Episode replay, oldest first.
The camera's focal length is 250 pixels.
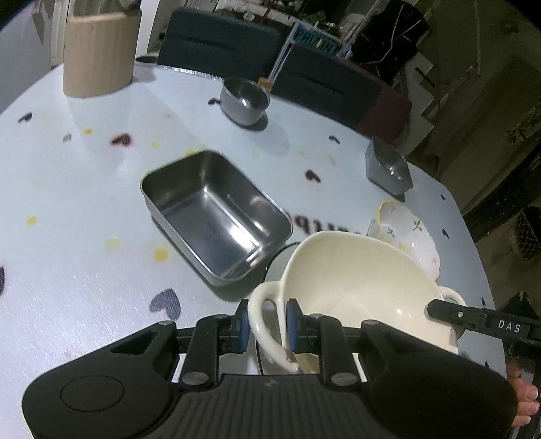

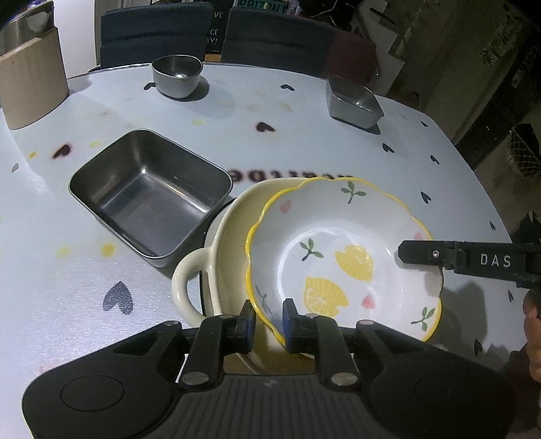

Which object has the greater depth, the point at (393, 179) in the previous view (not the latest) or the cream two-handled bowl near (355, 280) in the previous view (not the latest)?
the point at (393, 179) in the previous view (not the latest)
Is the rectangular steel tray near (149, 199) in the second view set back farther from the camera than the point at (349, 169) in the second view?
no
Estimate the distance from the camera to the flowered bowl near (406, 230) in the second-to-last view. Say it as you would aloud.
thirty-eight centimetres
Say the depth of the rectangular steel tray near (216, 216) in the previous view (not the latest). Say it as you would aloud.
twenty-seven centimetres
